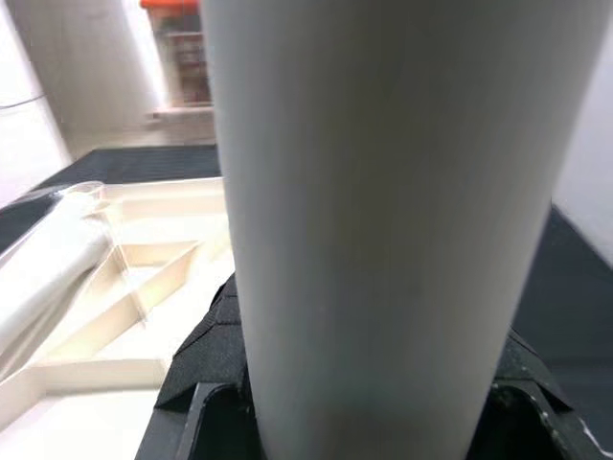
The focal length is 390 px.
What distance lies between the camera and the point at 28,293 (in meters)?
0.358

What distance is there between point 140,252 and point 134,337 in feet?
0.434

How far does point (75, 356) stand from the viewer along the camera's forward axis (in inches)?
12.78

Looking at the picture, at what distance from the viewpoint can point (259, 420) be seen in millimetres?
61

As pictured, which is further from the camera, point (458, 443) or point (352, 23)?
point (458, 443)

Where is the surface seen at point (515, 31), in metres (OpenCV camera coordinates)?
(0.021, -0.020, 0.039)

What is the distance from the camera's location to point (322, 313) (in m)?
0.053

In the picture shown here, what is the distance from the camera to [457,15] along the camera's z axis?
0.127ft

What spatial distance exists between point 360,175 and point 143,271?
1.393ft

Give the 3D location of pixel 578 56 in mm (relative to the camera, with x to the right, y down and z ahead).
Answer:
(29, -18, 42)

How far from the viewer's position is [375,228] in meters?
0.046

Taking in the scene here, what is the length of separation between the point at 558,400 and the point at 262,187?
0.057 m

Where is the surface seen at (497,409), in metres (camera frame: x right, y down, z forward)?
(0.031, 0.030, 0.063)

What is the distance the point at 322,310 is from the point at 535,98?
35 mm

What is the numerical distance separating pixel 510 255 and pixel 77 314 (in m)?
0.410

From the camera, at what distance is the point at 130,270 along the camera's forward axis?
0.420 metres

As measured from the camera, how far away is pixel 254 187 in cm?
4.9

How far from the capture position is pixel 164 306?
0.369 metres

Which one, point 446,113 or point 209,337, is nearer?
point 446,113

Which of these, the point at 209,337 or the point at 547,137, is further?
the point at 209,337

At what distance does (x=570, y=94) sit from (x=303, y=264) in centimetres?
3.6
